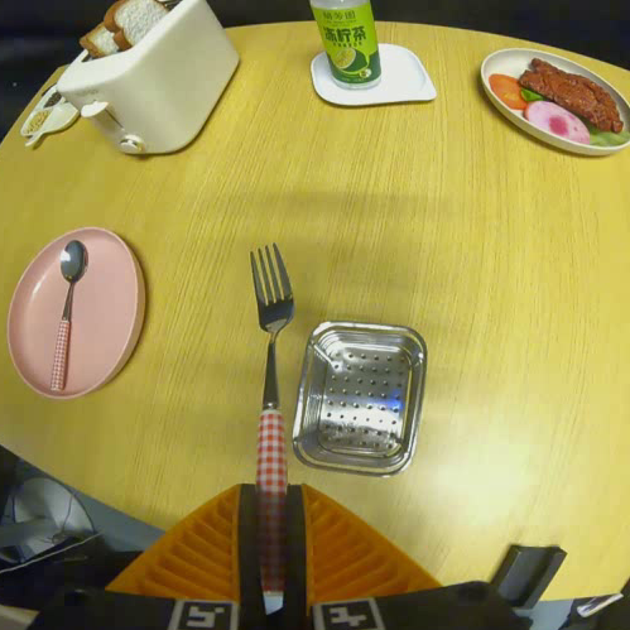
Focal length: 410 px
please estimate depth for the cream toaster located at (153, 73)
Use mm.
330 millimetres

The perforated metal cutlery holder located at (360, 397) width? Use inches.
3.8 inches

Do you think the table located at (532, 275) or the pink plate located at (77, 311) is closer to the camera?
the table

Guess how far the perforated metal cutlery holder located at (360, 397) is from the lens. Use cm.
32.1 centimetres

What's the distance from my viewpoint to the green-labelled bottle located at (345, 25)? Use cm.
29.5 centimetres

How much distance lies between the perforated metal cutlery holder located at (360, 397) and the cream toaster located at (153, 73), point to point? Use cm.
40.8 centimetres

